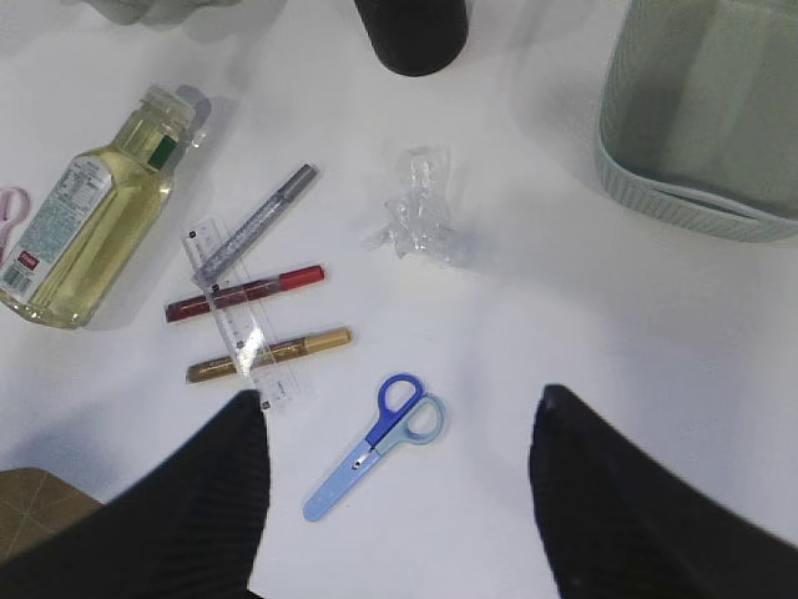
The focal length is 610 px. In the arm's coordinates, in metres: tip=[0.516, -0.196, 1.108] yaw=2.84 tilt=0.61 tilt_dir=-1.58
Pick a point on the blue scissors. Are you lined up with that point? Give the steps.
Blue scissors: at (392, 431)
Where the gripper would land if lowered vertically: (477, 379)
Offset right in the image ≈ -0.061 m
Offset up in the image ≈ -0.036 m
Image right, in the arm's axes = (cos(yaw), sin(yaw)) = (cos(2.84), sin(2.84)) = (-0.955, 0.297)
Image up, in the arm's axes = (-sin(yaw), cos(yaw)) = (-0.297, -0.955)
Move = offset right · image right + offset up · image up = -0.061 · (-0.955, 0.297) + (-0.036) · (-0.297, -0.955) = (0.069, 0.016) m
Goal = tip + move = (0.516, -0.196) + (0.069, 0.016) = (0.585, -0.180) m
Distance to move = √(0.069² + 0.016²) = 0.071 m
Lined up (within 0.02 m)? 0.071 ≥ 0.02, so no
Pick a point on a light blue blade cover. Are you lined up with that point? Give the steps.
Light blue blade cover: at (344, 477)
Where the gripper would land if lowered vertically: (477, 379)
Offset right in the image ≈ -0.096 m
Offset up in the image ≈ -0.068 m
Image right, in the arm's axes = (cos(yaw), sin(yaw)) = (cos(2.84), sin(2.84)) = (-0.955, 0.297)
Image up, in the arm's axes = (-sin(yaw), cos(yaw)) = (-0.297, -0.955)
Move = offset right · image right + offset up · image up = -0.096 · (-0.955, 0.297) + (-0.068) · (-0.297, -0.955) = (0.112, 0.036) m
Goal = tip + move = (0.516, -0.196) + (0.112, 0.036) = (0.628, -0.160) m
Distance to move = √(0.112² + 0.036²) = 0.118 m
Lined up (within 0.02 m)? 0.118 ≥ 0.02, so no
